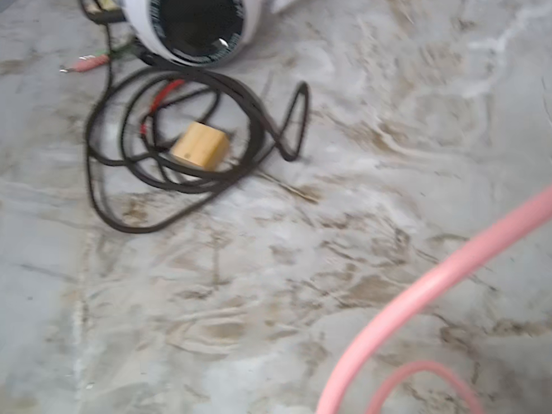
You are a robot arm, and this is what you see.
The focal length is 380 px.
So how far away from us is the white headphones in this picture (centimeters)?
26.0 cm
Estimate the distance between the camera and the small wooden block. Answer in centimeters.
27.1 cm
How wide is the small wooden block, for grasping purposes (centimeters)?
3.5 cm
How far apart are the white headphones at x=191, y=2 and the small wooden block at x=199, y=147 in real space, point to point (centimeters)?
9.2 cm
